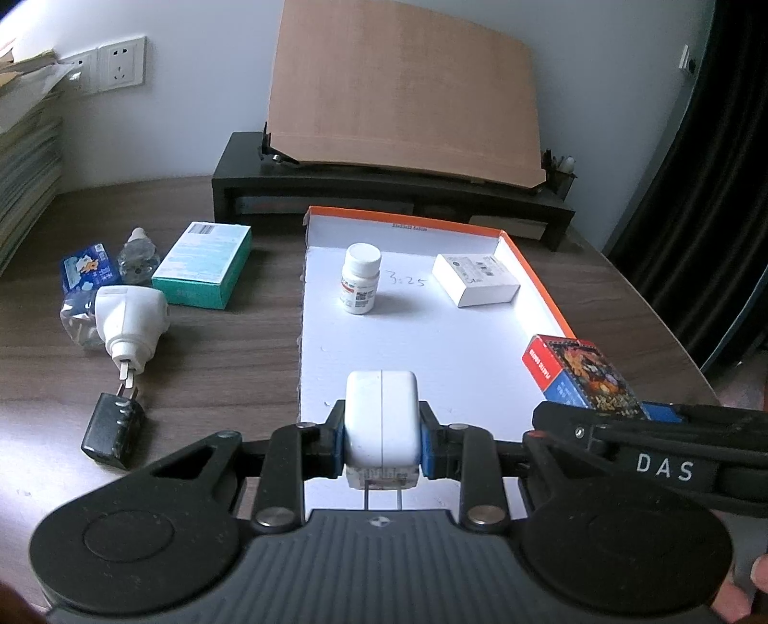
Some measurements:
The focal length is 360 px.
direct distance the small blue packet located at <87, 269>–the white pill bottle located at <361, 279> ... 27.3 cm
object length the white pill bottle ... 6.5 cm
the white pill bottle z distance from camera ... 30.0 cm
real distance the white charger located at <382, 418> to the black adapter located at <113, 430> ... 18.8 cm
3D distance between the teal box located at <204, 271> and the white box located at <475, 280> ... 26.4 cm
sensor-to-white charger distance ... 12.3 cm
